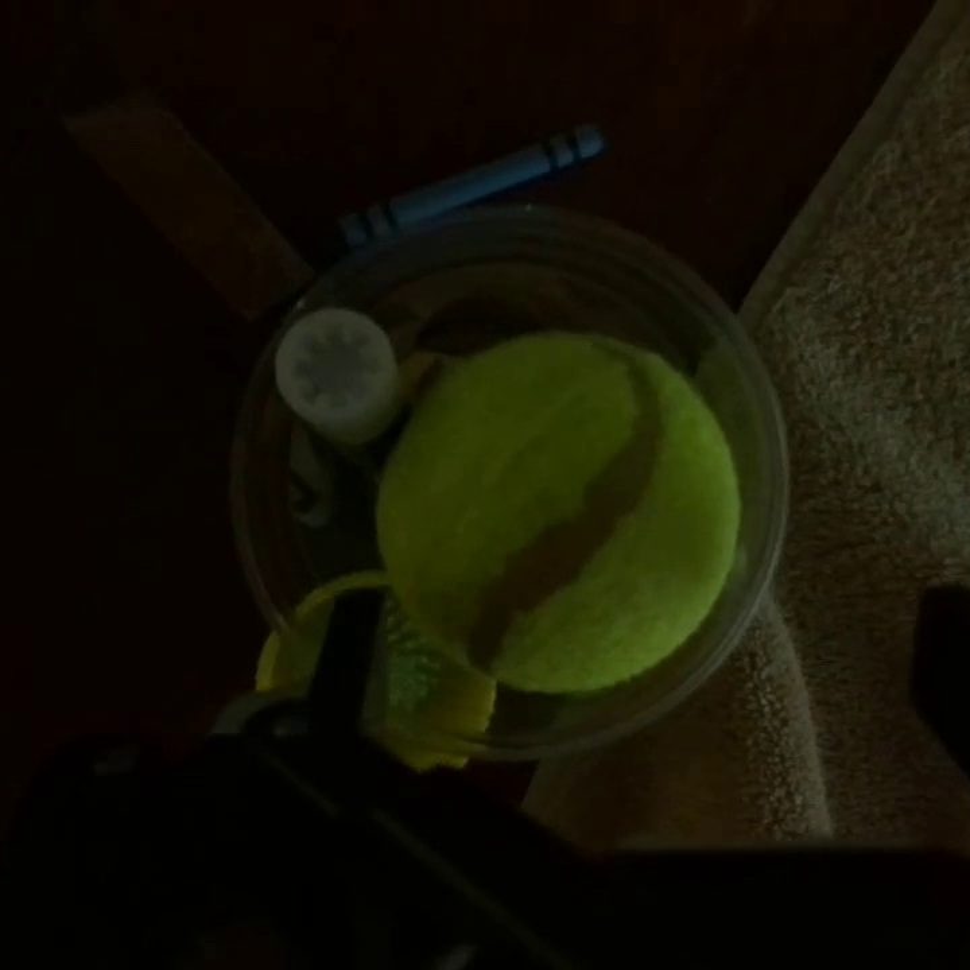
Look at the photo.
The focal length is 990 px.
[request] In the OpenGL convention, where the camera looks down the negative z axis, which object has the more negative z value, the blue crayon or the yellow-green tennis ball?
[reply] the blue crayon
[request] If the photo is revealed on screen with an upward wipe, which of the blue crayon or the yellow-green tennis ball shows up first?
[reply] the yellow-green tennis ball
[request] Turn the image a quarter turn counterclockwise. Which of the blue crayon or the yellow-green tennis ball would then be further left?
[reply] the blue crayon
